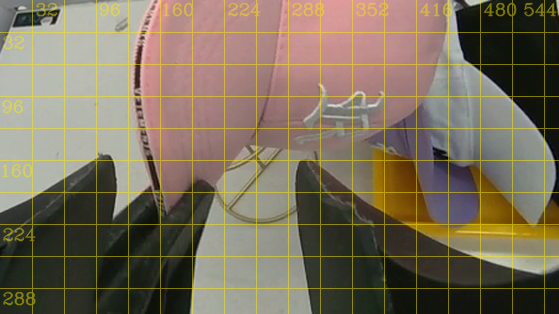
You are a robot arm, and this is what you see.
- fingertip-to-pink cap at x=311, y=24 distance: 106 millimeters
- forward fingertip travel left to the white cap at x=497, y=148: 164 millimeters
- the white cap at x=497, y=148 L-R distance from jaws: right: 243 millimeters
